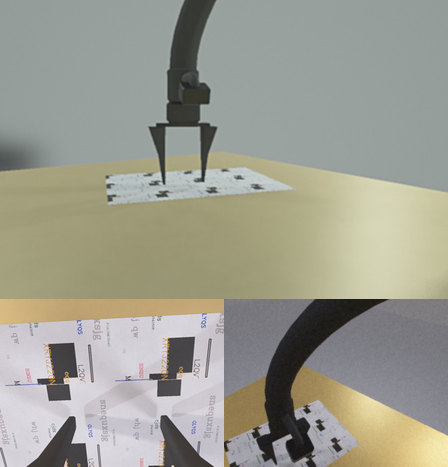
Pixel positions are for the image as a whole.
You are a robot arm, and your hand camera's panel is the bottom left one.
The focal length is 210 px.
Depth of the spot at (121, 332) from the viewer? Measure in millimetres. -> 136
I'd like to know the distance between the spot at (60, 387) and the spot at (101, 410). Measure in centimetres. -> 3.5
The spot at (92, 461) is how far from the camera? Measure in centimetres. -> 17.2
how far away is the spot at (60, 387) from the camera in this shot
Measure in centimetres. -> 15.0
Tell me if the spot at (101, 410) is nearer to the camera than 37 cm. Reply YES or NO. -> YES.
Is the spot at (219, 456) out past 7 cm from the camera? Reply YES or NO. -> YES.
